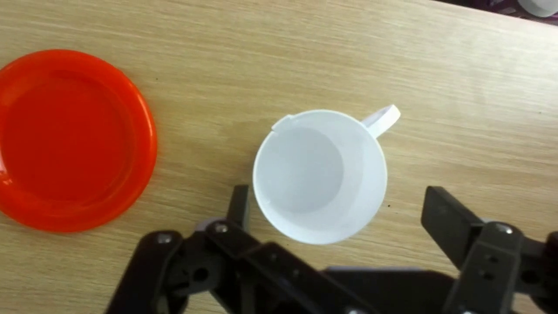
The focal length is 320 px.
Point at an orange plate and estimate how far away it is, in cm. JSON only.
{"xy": [78, 138], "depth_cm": 24.5}
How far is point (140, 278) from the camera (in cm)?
8.9
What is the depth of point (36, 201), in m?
0.243
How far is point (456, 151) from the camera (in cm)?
26.9
